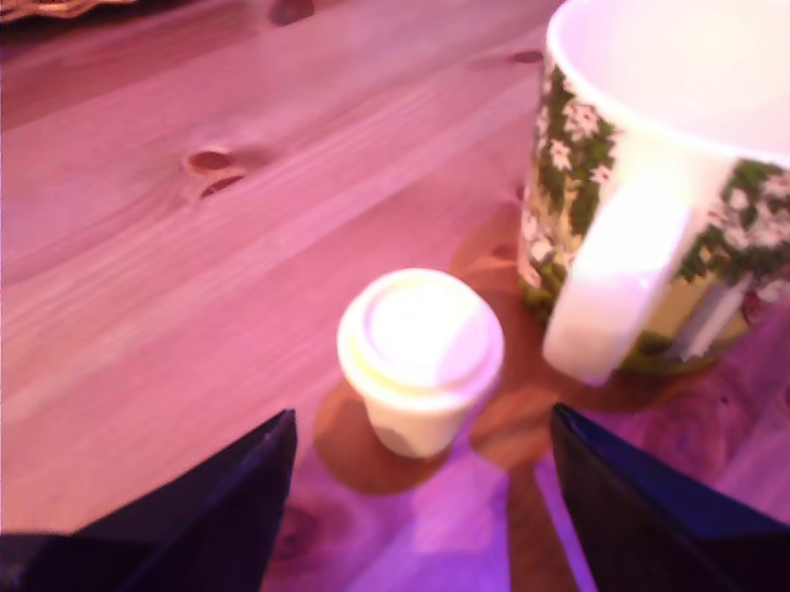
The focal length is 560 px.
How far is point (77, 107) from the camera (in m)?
0.244
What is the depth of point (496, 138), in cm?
23.6
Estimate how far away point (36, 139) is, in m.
0.229
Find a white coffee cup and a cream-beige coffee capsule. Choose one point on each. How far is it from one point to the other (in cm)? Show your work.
White coffee cup: pixel (667, 185), depth ≈ 11.0 cm
Cream-beige coffee capsule: pixel (420, 352), depth ≈ 11.7 cm
Difference in the image plane ≈ 5.8 cm
Depth difference = 11.7 - 11.0 = 0.7 cm
Distance = √(difference in the image plane² + depth difference²) = √(5.8² + 0.7²) = 5.8 cm
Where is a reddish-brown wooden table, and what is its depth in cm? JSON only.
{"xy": [185, 271], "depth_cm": 18.5}
